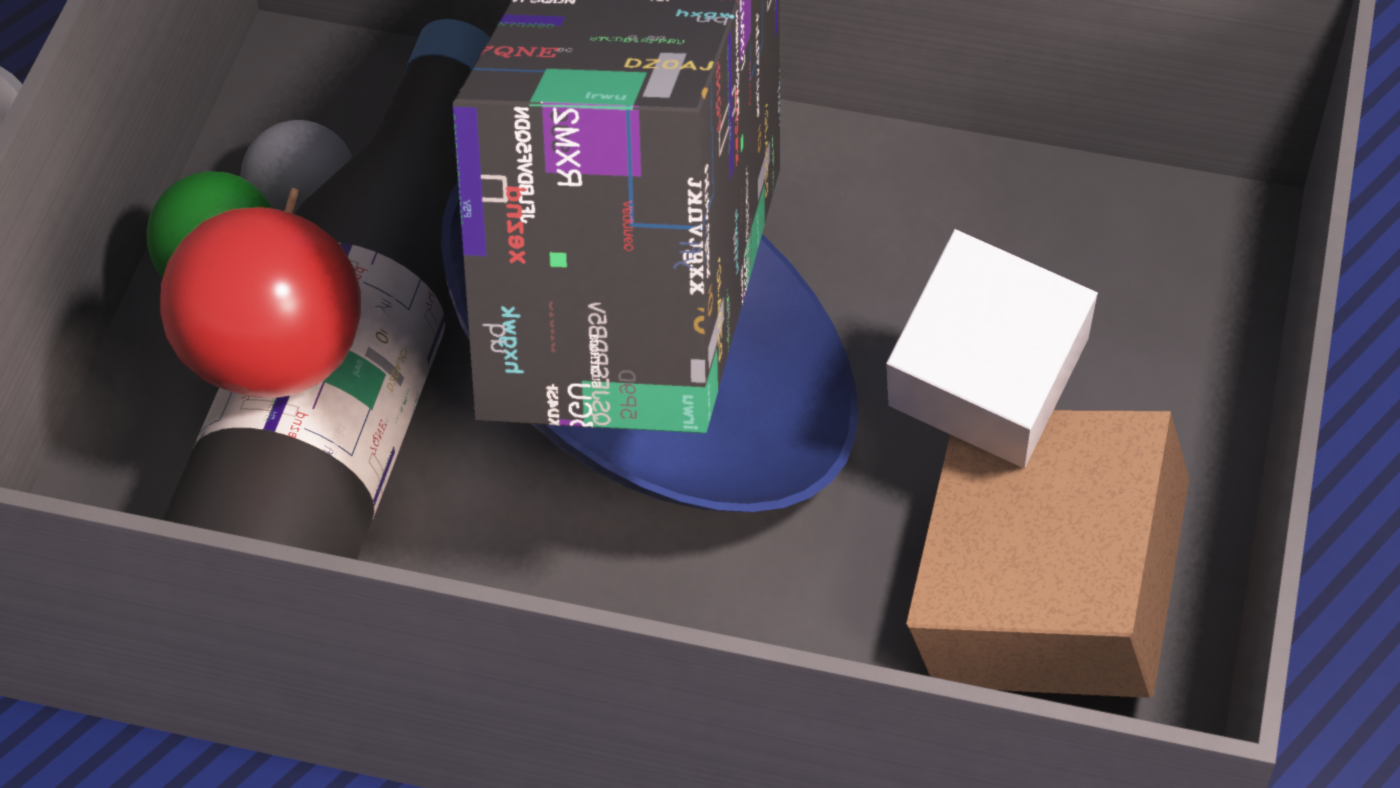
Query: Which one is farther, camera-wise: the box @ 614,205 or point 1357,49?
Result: Point 1357,49, it's more distant.
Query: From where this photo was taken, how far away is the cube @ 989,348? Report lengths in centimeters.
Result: Depth: 76.6 centimeters.
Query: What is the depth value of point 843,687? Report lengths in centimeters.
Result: I'd say 68.0 centimeters.
